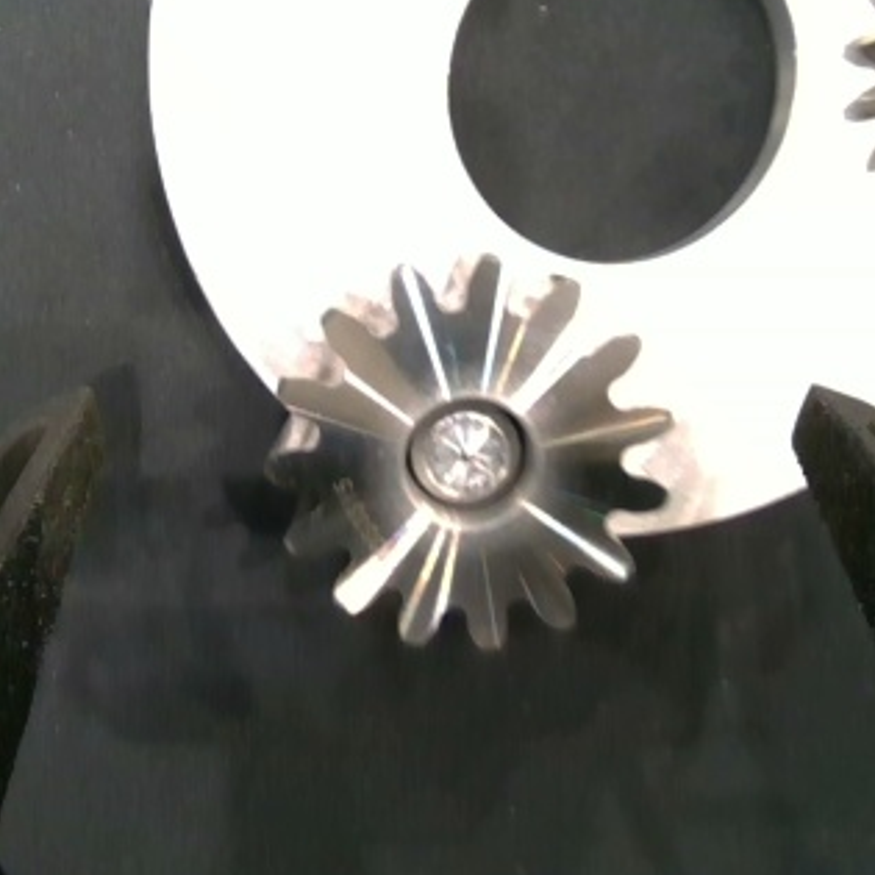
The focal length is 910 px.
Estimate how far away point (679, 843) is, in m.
0.167
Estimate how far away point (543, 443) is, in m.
0.105
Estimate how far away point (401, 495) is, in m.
0.107
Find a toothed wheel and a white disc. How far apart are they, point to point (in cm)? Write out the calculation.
Toothed wheel: pixel (454, 440), depth ≈ 10.6 cm
White disc: pixel (848, 287), depth ≈ 13.2 cm
Gap across the image ≈ 6.5 cm
Depth gap = 13.2 - 10.6 = 2.6 cm
Distance = sqrt(gap across the image^2 + depth gap^2) = sqrt(6.5^2 + 2.6^2) = 7.0 cm
